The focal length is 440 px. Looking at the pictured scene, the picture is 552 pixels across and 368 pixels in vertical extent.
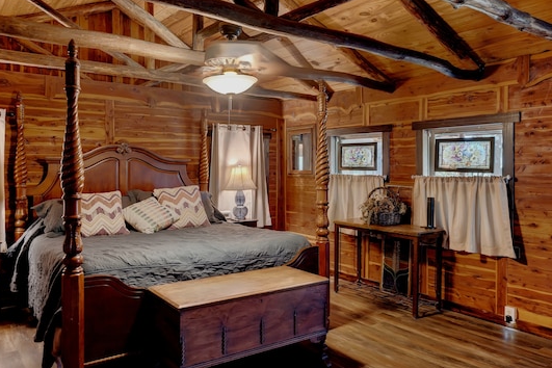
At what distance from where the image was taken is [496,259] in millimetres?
4113

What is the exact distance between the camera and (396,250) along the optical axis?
4.93 m

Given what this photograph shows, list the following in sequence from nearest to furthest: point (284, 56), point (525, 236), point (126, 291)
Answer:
point (126, 291)
point (525, 236)
point (284, 56)

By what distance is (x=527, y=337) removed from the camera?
3756 mm

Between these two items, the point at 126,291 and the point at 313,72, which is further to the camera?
the point at 313,72

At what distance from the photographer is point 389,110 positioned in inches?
201

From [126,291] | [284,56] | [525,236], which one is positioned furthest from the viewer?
[284,56]

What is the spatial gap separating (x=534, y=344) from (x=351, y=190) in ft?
8.31

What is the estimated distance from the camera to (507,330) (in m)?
3.92

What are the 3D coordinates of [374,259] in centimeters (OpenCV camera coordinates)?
(118, 90, 524)

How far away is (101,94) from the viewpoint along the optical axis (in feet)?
16.2

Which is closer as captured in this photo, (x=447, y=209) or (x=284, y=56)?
(x=447, y=209)

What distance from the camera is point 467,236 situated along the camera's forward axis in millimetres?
4257

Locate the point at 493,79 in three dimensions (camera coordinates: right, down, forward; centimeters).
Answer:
(203, -97, 418)

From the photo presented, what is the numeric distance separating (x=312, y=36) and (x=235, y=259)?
1.75m

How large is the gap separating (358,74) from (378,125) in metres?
0.65

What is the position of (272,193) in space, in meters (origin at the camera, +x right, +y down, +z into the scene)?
(-0.05, 0.15, 6.49)

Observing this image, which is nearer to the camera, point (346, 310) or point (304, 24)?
point (304, 24)

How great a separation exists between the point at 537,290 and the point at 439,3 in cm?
258

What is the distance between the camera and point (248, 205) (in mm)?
6035

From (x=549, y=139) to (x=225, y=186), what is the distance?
3.63 meters

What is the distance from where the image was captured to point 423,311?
4.38 m

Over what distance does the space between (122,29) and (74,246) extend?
11.8ft
